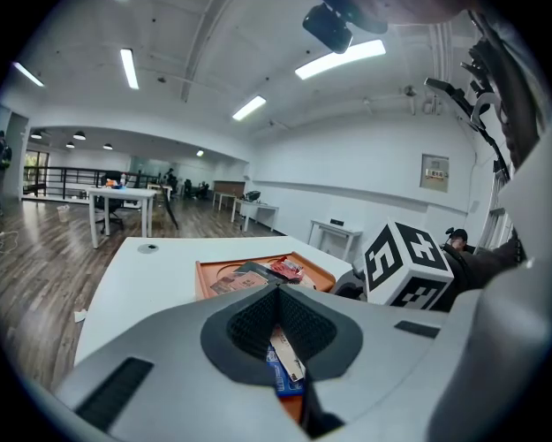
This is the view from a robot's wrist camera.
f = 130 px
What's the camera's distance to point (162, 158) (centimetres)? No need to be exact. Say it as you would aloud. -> three hundred eighty-four centimetres
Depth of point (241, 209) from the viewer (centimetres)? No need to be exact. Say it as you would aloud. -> four hundred ninety-two centimetres
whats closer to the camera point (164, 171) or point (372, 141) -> point (372, 141)
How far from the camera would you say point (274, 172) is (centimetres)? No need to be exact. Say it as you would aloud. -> three hundred seventy-four centimetres
